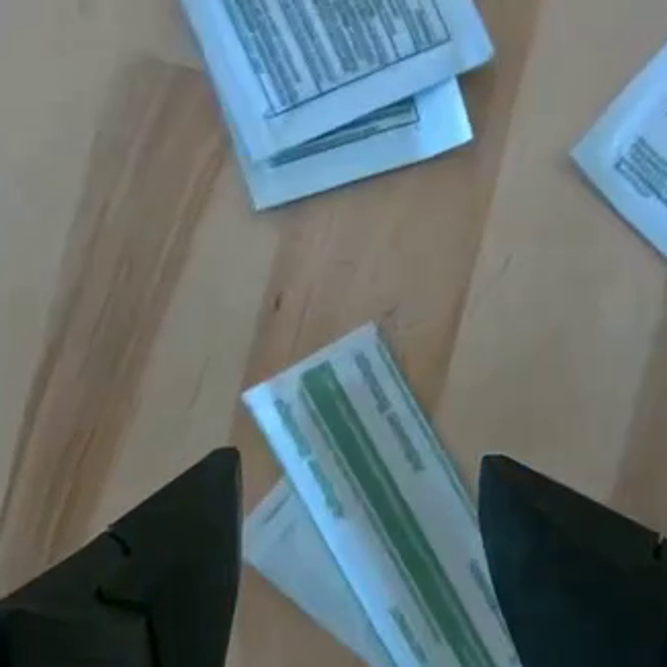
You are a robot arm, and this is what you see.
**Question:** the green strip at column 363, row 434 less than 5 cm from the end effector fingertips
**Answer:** Yes.

